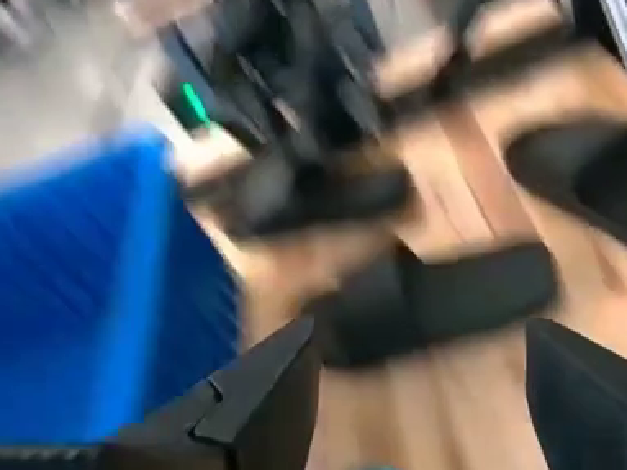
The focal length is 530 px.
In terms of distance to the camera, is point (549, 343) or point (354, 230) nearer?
point (549, 343)

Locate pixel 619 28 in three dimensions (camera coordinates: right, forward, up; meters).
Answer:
(0.353, 0.574, 0.239)

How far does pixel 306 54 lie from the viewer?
51.1 centimetres

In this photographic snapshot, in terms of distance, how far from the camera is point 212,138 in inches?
33.86

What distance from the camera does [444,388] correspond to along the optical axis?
1.426 feet

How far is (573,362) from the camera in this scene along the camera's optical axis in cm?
7.7

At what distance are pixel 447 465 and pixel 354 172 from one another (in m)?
0.36

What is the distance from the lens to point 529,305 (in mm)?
433

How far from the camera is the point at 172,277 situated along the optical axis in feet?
1.52

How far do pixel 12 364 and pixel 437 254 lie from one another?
0.51m

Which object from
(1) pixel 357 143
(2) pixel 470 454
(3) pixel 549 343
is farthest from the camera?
(1) pixel 357 143

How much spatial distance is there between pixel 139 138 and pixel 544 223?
0.41 meters

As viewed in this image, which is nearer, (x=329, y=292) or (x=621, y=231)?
(x=621, y=231)

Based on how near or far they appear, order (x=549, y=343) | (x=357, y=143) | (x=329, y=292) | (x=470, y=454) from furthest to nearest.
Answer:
(x=357, y=143)
(x=329, y=292)
(x=470, y=454)
(x=549, y=343)

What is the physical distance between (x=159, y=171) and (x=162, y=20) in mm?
1392

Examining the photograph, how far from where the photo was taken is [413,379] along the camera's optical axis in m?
0.45

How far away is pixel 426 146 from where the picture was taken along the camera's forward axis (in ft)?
2.14

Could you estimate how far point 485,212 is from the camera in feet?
1.78

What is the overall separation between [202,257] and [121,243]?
137 mm

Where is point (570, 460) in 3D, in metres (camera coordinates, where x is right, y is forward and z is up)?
(0.041, 0.078, -0.036)

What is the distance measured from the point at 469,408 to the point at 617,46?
498 millimetres

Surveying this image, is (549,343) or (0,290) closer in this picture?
(549,343)

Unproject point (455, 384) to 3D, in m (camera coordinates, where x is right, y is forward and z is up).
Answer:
(0.121, 0.433, -0.126)
